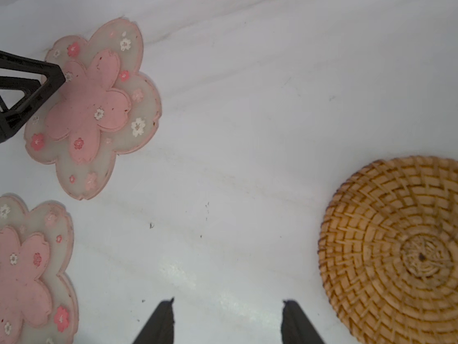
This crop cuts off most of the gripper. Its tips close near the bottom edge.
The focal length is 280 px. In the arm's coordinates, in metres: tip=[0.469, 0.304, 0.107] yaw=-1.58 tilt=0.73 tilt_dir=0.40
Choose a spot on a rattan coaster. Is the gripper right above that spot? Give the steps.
Rattan coaster: pixel (439, 265)
Spot straight below the gripper: (274, 277)
Offset right in the picture ~ 0.088 m
Offset up in the picture ~ 0.012 m
Picture right, in the arm's axes = (cos(yaw), sin(yaw)) = (cos(-1.58), sin(-1.58)) = (-0.009, -1.000)
Picture up, in the arm's axes = (-sin(yaw), cos(yaw)) = (1.000, -0.009)
Move = offset right * picture right + offset up * picture up = 0.088 * (-0.009, -1.000) + 0.012 * (1.000, -0.009) = (0.011, -0.088) m
Goal = tip + move = (0.469, 0.304) + (0.011, -0.088) = (0.480, 0.216) m
Length of the move = sqrt(0.011**2 + (-0.088)**2) = 0.089 m
Lined up (within 0.02 m)? 0.089 >= 0.02, so no
